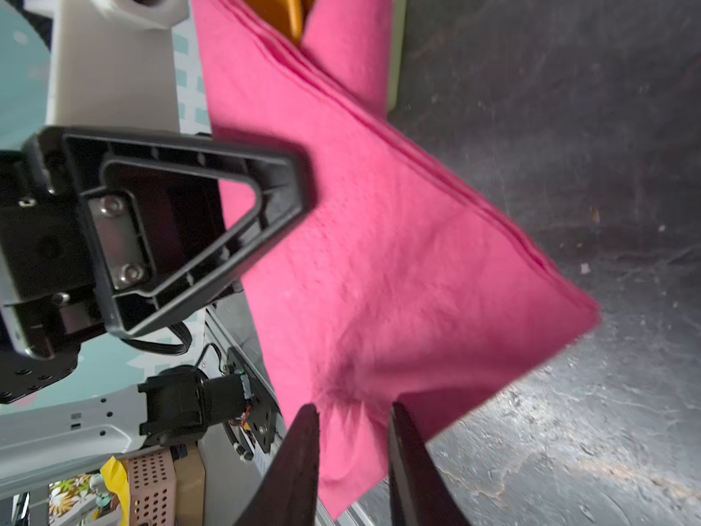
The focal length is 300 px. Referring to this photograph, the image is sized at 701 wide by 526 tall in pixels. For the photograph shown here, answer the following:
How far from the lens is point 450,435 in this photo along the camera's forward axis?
210 millimetres

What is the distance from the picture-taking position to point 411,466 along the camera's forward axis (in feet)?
0.227

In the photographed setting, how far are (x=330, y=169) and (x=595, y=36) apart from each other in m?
0.165

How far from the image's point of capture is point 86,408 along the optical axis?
359 mm

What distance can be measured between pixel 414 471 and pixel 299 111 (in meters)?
0.083

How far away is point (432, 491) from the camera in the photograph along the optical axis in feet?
0.206

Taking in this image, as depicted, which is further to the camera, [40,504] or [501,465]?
[40,504]

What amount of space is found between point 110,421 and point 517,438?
0.429 m

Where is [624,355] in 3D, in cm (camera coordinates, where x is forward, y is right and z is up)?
(13.8, 12.5, -3.9)

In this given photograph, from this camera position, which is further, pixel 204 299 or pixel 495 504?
pixel 495 504

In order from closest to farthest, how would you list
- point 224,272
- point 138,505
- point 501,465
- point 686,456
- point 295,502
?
point 295,502, point 224,272, point 686,456, point 501,465, point 138,505

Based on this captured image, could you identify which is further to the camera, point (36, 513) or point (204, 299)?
point (36, 513)

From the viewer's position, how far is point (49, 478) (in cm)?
37.3

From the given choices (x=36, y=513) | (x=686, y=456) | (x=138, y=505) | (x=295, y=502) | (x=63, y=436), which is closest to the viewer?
(x=295, y=502)

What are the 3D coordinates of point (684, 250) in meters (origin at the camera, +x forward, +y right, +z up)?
(0.123, 0.137, 0.005)

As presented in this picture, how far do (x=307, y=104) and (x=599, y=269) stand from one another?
0.154 metres

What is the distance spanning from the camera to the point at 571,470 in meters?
0.155

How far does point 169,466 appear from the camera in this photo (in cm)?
69.0

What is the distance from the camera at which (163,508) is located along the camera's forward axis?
2.106 feet

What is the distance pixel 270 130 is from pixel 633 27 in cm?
17.3

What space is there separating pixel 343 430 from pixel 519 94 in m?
0.189

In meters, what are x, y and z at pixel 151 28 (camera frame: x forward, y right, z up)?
(0.117, -0.078, 0.087)

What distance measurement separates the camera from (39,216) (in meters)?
0.093
